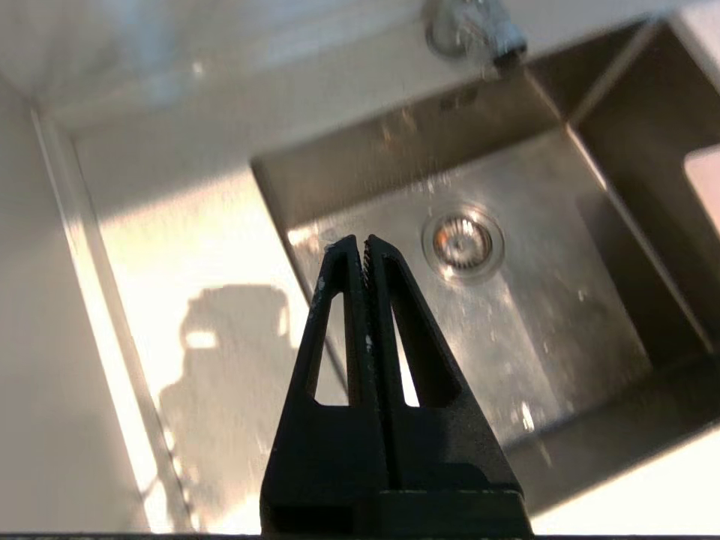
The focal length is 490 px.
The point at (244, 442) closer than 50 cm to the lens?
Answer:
Yes
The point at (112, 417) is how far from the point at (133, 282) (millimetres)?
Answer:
The distance is about 131 mm.
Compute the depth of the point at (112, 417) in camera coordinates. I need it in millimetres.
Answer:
309 mm or so.
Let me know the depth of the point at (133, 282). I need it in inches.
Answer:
15.8 in, roughly.
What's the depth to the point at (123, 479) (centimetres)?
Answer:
I'd estimate 30.4 cm.
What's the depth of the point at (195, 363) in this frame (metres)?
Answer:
About 0.390 m.
